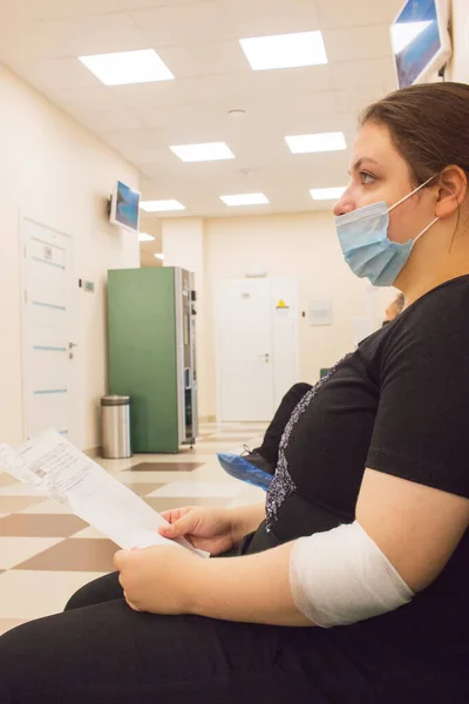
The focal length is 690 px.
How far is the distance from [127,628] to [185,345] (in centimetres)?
621

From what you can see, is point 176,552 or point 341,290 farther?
point 341,290

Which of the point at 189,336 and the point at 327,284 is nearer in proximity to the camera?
the point at 189,336

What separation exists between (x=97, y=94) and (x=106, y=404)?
2.76m

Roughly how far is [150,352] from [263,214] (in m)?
4.53

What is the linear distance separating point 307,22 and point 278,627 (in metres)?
4.84

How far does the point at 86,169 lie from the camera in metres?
6.69

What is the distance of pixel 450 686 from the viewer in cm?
73

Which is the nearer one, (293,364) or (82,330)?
(82,330)

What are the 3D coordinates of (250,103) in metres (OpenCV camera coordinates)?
(0.14, -2.22, 6.17)

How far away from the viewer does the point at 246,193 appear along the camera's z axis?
30.5ft

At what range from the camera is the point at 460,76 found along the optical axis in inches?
95.3

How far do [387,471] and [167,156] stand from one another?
7.29 meters

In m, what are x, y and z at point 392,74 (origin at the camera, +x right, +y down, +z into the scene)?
(1.31, -2.31, 5.73)

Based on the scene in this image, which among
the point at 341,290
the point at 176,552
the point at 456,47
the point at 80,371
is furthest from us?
the point at 341,290

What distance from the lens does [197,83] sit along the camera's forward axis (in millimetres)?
5711

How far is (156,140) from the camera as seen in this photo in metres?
7.01

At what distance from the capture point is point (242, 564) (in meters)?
0.74

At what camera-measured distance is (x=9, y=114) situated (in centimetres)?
531

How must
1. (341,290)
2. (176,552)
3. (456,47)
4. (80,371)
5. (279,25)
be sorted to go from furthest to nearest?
1. (341,290)
2. (80,371)
3. (279,25)
4. (456,47)
5. (176,552)

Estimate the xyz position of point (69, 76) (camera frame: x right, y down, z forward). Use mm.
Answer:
(-1316, -2197, 5512)

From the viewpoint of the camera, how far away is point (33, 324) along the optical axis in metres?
5.57

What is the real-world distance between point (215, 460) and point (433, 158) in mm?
5200
